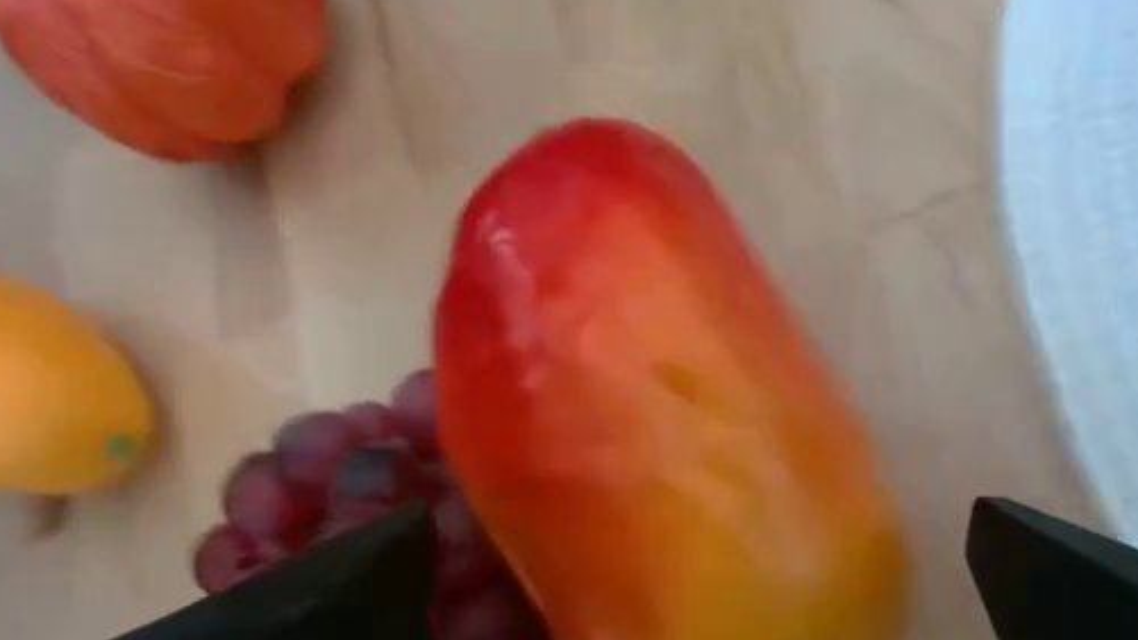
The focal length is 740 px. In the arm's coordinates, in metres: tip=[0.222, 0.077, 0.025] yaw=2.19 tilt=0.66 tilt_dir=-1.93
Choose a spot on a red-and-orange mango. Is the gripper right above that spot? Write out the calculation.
Red-and-orange mango: at (659, 452)
Where the gripper would land: (700, 526)
Gap right in the picture: about 0.000 m
Gap up in the picture: about 0.009 m
Picture right, in the arm's axes = (cos(yaw), sin(yaw)) = (cos(2.19), sin(2.19)) = (-0.580, 0.814)
Picture up, in the arm's axes = (-sin(yaw), cos(yaw)) = (-0.814, -0.580)
Move = gap right * picture right + gap up * picture up = 0.000 * (-0.580, 0.814) + 0.009 * (-0.814, -0.580) = (-0.007, -0.005) m
Goal = tip + move = (0.222, 0.077) + (-0.007, -0.005) = (0.215, 0.072) m
Length of the move = sqrt((-0.007)^2 + (-0.005)^2) = 0.009 m
Lined up (within 0.02 m)? 0.009 < 0.02, so yes
